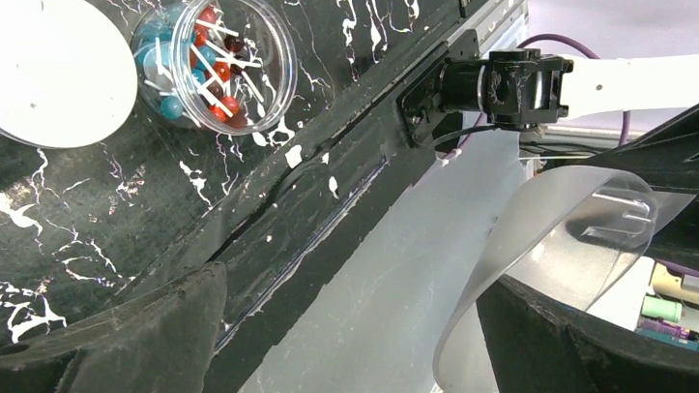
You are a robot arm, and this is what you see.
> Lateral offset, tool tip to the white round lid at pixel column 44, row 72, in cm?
Close to 16 cm to the left.
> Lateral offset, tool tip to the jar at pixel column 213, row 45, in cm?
Close to 9 cm to the left.
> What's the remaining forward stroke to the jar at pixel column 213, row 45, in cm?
18 cm ahead.
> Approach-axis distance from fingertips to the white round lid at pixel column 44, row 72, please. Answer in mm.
The white round lid at pixel column 44, row 72 is 116 mm ahead.
